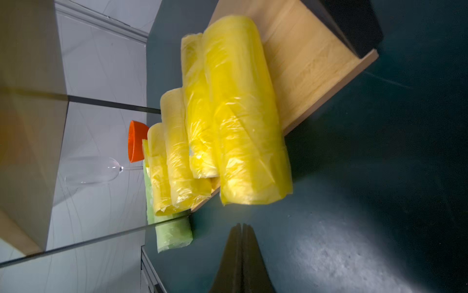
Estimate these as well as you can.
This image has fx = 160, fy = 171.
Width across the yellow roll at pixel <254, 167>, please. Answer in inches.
2 in
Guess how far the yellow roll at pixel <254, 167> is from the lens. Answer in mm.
104 mm
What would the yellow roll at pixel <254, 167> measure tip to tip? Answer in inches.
5 in
